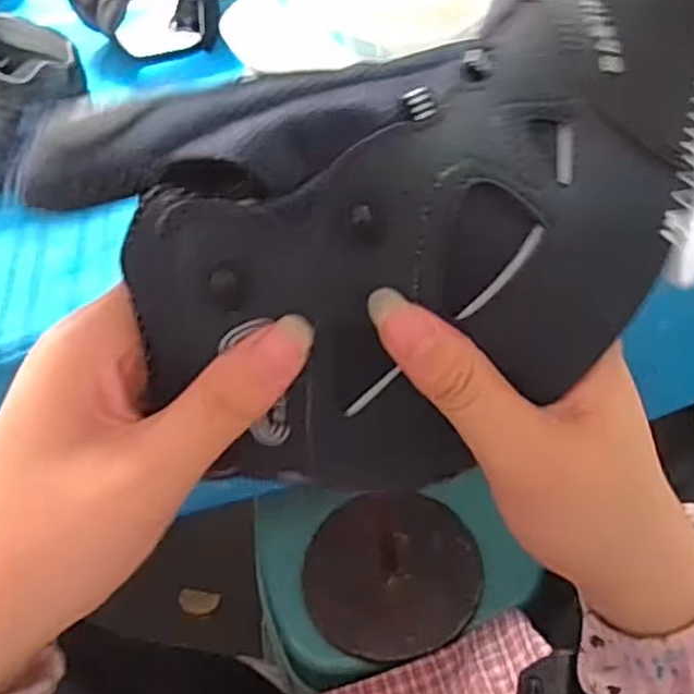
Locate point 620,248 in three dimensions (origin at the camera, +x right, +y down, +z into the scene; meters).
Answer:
(0.075, -0.027, 0.198)

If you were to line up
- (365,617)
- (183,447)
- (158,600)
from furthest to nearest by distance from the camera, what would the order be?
(158,600), (365,617), (183,447)

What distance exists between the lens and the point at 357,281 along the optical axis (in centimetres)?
20.7

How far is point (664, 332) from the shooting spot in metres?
0.669

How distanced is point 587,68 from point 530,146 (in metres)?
0.032

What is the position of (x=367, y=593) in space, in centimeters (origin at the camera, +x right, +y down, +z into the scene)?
(2.1, 22.4, 71.3)

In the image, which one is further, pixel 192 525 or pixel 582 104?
pixel 192 525

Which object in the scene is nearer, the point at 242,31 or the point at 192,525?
the point at 242,31

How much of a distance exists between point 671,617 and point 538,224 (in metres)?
0.126

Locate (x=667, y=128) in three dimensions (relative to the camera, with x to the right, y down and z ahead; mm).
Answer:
(95, -65, 209)

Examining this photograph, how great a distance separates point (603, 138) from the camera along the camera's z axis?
0.211 metres

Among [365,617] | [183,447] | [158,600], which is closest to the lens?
[183,447]

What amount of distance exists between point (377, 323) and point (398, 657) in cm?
54.9

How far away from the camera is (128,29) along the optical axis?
0.924 m

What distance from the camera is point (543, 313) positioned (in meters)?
0.210

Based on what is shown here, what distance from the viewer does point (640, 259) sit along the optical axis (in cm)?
20.0

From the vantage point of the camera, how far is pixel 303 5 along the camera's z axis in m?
0.754

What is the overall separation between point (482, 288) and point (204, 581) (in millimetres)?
1103

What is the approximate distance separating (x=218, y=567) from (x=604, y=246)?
43.97 inches

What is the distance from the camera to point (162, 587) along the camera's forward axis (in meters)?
1.189

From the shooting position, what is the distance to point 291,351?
200mm

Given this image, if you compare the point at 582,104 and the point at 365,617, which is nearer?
the point at 582,104

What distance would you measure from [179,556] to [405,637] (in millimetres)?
611
